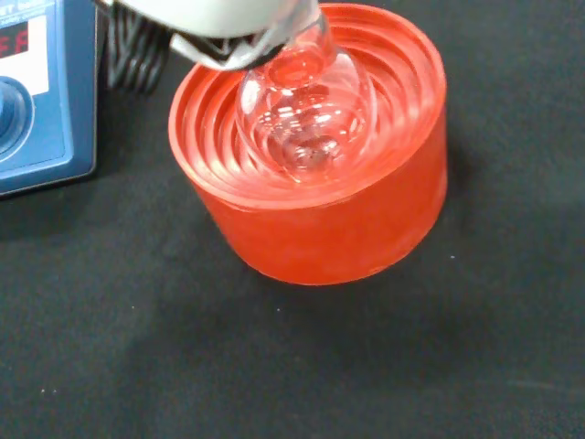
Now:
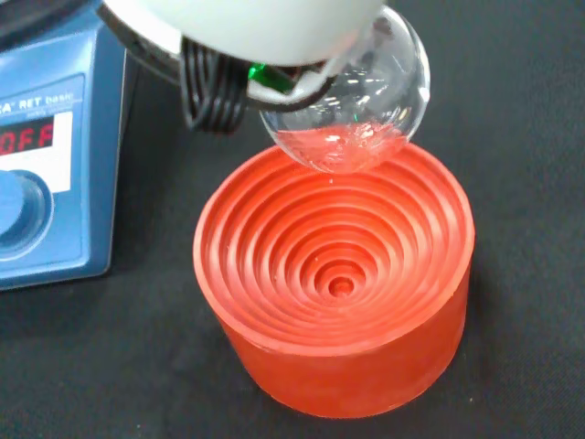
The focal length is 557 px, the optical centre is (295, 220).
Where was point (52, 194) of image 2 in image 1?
[32, 97]
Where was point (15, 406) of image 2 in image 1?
[15, 301]
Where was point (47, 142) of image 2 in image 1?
[23, 47]
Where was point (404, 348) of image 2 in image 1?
[377, 199]
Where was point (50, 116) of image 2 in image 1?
[24, 22]
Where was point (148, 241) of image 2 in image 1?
[133, 144]
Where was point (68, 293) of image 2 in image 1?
[58, 197]
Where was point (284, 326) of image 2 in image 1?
[262, 192]
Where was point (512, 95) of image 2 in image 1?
out of view
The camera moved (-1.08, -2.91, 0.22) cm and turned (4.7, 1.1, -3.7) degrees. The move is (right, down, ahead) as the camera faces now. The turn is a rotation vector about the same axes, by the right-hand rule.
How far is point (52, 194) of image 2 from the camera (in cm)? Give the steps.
Match in image 1: (32, 97)
Lens distortion: small
Without the rotation = (32, 97) rotated by (-4.7, -1.1, 3.7) degrees = (30, 126)
Disparity in y = 126 - 194 = -68 px
Pixels from centre = 126 - 220 = -94 px
Depth = (focal length × move down - pixels from centre × move ahead) / disparity = (557 × (-2.91) - (-94) × 0.22) / (-68) = (-1620.87 - (-20.68)) / (-68) = -1600.19 / (-68) = 23.5 cm
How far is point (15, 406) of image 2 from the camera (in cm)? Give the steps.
Match in image 1: (15, 301)
Lens distortion: small
Without the rotation = (15, 301) rotated by (-4.7, -1.1, 3.7) degrees = (-9, 330)
Disparity in y = 330 - 406 = -76 px
Pixels from centre = 330 - 220 = 110 px
Depth = (focal length × move down - pixels from centre × move ahead) / disparity = (557 × (-2.91) - 110 × 0.22) / (-76) = (-1620.87 - 24.2) / (-76) = -1645.07 / (-76) = 21.6 cm
